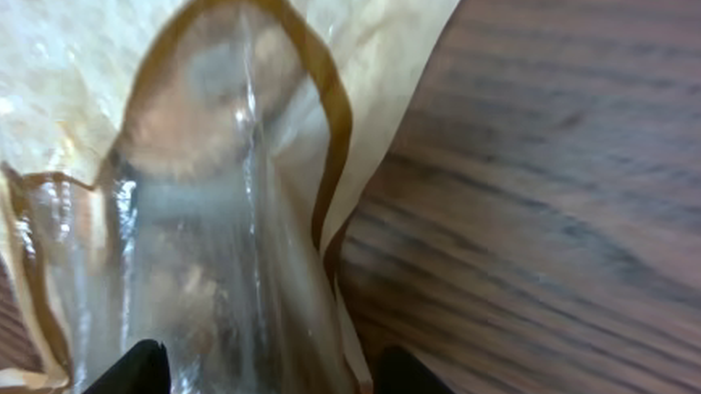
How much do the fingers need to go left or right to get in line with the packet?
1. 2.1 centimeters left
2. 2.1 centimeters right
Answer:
1
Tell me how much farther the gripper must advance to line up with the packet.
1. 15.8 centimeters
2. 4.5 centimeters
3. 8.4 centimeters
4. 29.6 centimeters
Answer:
2
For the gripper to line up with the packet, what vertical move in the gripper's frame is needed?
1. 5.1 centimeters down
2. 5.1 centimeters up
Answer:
2
